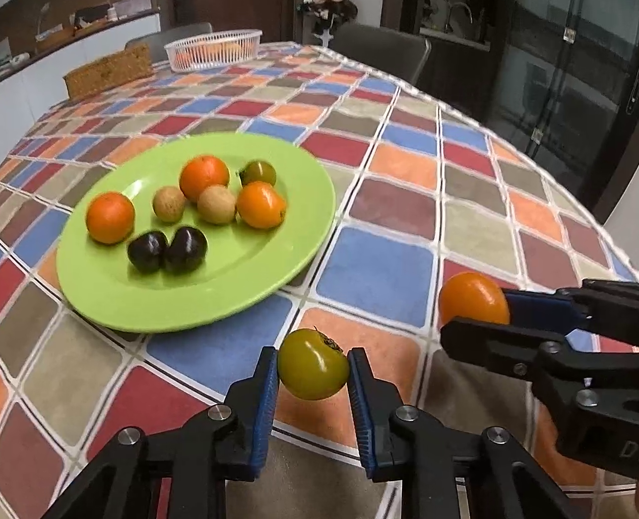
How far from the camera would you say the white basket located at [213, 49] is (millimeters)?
around 591 millimeters
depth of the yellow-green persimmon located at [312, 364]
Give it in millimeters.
around 107 millimeters
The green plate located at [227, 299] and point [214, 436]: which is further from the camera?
the green plate located at [227, 299]
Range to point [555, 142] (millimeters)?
around 911 millimeters
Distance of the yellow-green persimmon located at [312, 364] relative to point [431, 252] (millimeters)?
around 140 millimeters
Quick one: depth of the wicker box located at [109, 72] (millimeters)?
around 552 millimeters
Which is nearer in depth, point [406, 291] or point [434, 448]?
point [434, 448]
